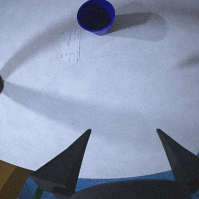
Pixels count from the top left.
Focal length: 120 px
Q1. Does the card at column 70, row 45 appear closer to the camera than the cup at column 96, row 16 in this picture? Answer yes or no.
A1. no

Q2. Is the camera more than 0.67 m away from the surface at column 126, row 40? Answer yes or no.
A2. no

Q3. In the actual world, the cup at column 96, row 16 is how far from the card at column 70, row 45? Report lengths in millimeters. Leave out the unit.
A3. 104

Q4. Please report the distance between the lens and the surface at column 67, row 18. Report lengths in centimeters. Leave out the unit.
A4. 26.7

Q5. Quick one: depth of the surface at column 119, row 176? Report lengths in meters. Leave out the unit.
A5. 0.452

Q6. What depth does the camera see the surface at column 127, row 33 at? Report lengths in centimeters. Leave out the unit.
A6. 26.5

